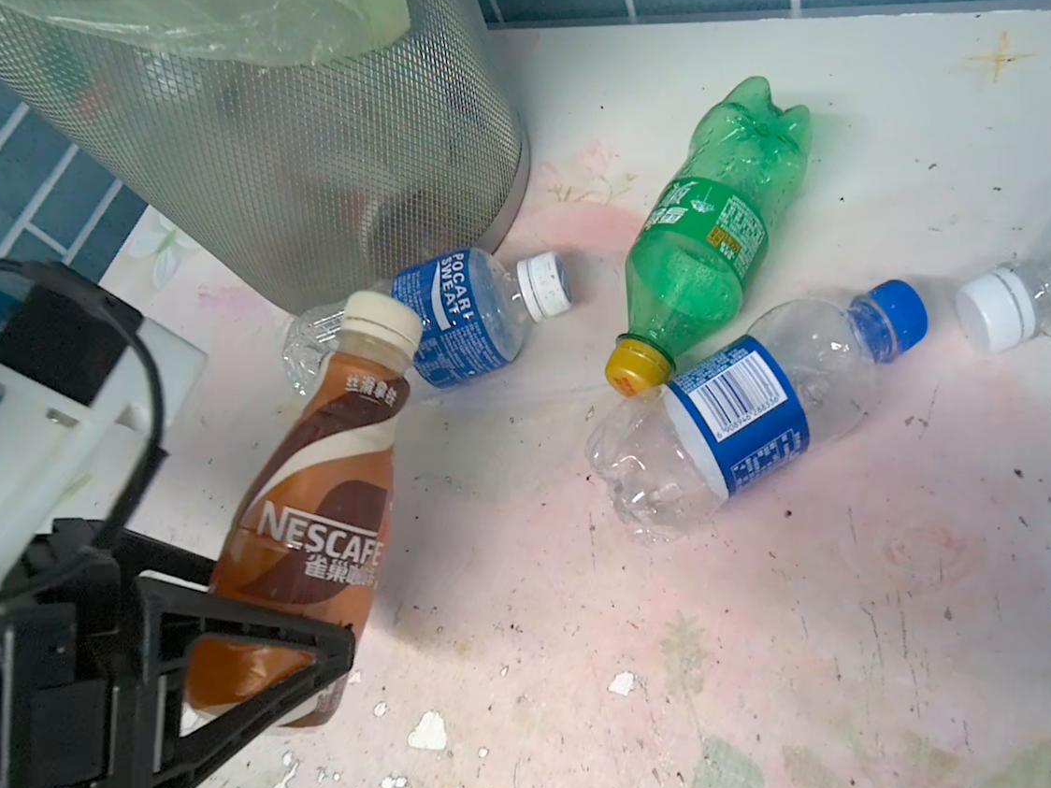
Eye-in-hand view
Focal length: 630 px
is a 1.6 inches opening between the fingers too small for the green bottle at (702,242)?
Yes
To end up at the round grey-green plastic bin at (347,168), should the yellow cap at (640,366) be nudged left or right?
left
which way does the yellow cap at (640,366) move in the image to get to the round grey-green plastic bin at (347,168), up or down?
up
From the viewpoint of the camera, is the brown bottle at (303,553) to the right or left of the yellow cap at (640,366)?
left
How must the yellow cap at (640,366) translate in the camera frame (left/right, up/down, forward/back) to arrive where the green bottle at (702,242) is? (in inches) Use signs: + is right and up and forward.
1.1, 2.1, -0.2
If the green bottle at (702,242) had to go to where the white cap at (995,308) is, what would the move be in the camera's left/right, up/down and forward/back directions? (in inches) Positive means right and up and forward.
4.7, -1.4, -0.9
